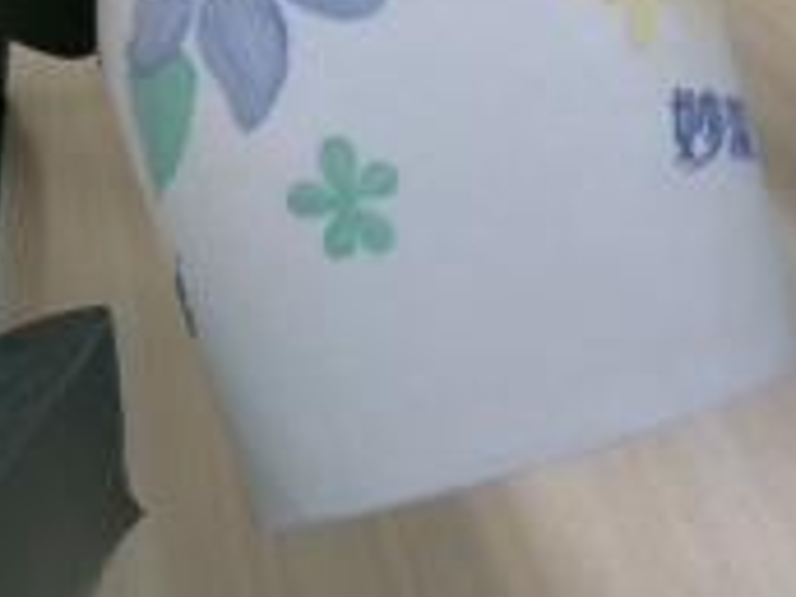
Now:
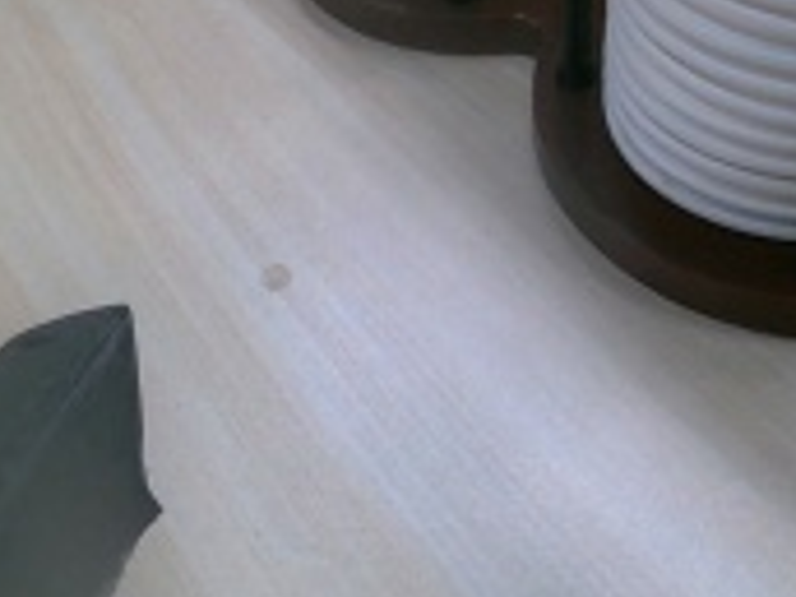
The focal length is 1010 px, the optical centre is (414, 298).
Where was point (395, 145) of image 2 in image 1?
out of view
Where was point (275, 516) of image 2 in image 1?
out of view
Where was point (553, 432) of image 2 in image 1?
out of view
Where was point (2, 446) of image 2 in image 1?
on the gripper
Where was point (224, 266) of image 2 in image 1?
out of view
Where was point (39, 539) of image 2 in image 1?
on the gripper
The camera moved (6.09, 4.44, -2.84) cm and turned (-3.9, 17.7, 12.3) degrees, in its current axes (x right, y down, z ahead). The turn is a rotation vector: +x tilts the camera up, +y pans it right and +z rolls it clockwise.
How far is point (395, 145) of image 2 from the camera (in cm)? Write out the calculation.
Same point in image 1: out of view, so can't triangulate
Depth by eye: about 21.9 cm
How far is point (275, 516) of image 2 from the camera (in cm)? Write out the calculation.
Same point in image 1: out of view, so can't triangulate
Depth by eye: about 17.1 cm
